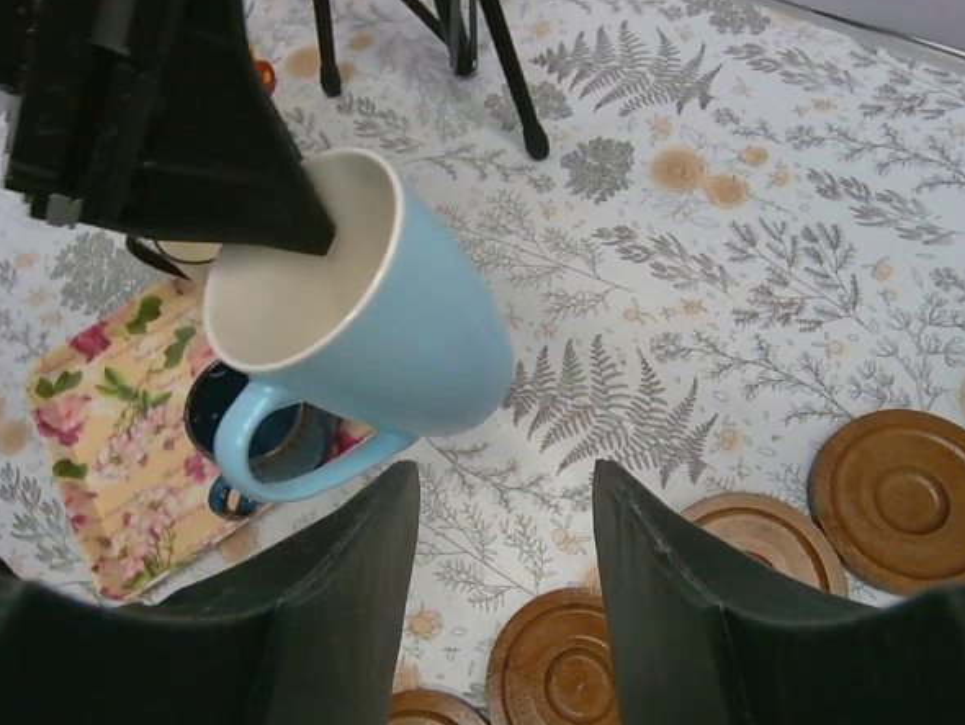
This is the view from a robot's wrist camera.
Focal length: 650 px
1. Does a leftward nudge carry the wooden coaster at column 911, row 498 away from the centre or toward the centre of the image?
toward the centre
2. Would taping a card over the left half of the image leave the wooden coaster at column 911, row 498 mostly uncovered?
yes
